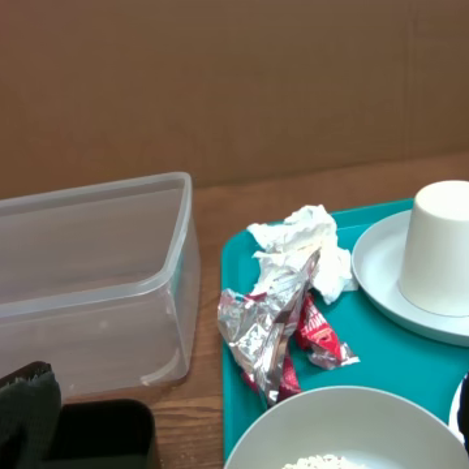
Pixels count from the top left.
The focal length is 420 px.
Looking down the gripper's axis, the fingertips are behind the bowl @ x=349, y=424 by 0.090 m.
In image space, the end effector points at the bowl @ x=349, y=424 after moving down.
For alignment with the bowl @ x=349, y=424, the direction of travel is right.
